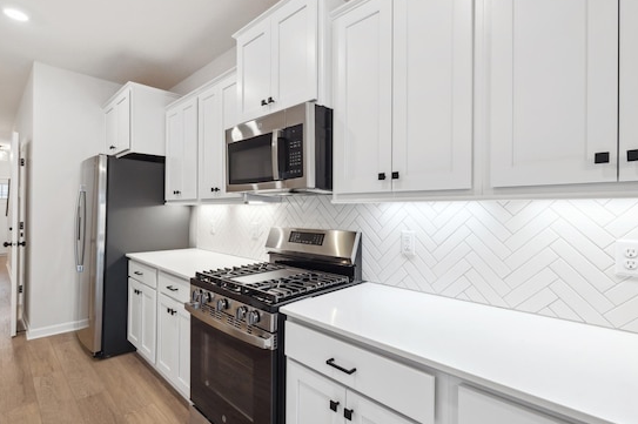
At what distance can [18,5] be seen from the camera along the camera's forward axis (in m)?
2.54

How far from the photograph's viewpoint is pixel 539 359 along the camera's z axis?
0.97 metres

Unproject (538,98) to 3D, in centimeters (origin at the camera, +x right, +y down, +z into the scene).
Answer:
(74, -38, 111)

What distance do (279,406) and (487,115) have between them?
1.47 m

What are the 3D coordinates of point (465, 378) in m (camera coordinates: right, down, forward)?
(0.40, 0.46, 0.91)

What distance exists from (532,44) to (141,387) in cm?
317

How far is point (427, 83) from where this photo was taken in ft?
4.56

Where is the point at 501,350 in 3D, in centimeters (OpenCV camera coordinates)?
(57, 44, 104)

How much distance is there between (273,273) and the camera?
2.09 metres

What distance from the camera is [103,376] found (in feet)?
8.94

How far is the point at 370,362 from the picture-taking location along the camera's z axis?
3.75ft

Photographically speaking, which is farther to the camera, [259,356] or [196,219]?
[196,219]

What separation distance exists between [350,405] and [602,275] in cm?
105

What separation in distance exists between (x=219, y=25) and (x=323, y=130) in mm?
1728

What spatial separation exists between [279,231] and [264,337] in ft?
3.36

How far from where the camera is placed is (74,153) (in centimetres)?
374

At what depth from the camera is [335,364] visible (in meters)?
1.24

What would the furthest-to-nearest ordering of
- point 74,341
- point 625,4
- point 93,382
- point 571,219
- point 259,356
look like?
point 74,341
point 93,382
point 259,356
point 571,219
point 625,4

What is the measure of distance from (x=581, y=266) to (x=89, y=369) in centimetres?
351

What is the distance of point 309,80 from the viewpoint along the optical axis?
5.75ft

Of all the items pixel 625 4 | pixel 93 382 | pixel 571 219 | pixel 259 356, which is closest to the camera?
pixel 625 4

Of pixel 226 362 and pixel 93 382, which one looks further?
pixel 93 382

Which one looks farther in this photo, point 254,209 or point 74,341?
point 74,341
